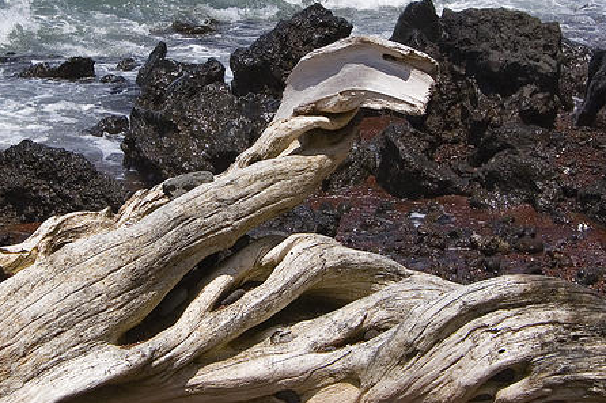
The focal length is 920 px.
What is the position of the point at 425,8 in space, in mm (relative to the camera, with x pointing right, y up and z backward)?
(1611, 2527, -11940)

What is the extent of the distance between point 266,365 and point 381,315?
669 mm

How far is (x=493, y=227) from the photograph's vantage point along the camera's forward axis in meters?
7.28

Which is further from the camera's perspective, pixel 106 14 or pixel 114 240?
pixel 106 14

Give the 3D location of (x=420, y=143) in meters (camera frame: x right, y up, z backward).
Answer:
(1.09, 0.55, -8.57)

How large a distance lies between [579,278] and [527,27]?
528cm

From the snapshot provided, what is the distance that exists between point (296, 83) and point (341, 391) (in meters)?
1.58

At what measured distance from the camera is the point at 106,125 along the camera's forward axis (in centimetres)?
1012

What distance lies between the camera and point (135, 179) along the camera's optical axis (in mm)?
8752

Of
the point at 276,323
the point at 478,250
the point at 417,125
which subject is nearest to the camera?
the point at 276,323

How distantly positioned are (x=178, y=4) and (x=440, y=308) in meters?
14.7

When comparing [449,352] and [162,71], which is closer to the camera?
[449,352]

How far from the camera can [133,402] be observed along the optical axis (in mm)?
3977

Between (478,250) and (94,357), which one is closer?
(94,357)

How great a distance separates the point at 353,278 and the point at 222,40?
11.3m

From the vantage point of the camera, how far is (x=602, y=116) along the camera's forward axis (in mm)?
9633

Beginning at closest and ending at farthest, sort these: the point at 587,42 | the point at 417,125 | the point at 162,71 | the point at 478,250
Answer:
the point at 478,250
the point at 417,125
the point at 162,71
the point at 587,42

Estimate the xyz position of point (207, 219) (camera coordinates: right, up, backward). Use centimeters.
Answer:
(-45, -8, -426)

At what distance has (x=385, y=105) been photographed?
14.9 ft

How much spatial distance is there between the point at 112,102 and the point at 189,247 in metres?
7.55

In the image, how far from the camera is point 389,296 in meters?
4.57

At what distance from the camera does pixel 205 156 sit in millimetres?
8778

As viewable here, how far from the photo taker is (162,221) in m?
4.14
